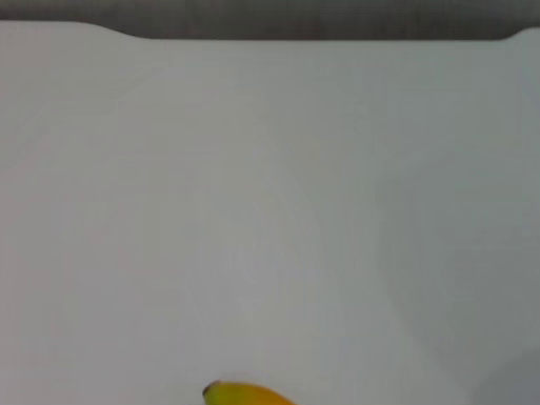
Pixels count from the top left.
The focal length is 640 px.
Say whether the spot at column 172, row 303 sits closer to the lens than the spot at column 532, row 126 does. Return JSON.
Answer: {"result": true}
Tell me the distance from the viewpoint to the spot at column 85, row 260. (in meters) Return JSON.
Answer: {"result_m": 0.319}
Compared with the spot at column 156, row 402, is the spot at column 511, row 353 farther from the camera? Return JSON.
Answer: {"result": true}
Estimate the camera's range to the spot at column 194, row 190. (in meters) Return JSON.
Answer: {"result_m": 0.371}
